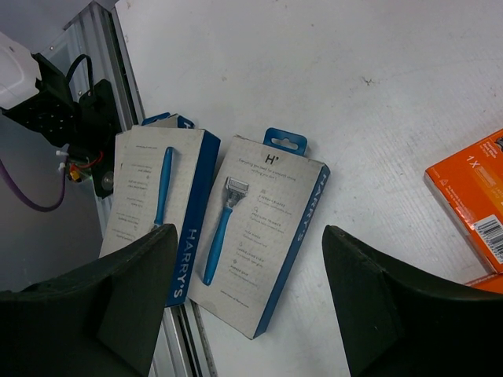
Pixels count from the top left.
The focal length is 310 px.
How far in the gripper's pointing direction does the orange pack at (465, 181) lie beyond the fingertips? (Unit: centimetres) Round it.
9 centimetres.
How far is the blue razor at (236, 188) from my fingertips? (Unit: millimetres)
189 millimetres.
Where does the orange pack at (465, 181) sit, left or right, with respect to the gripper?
Right.
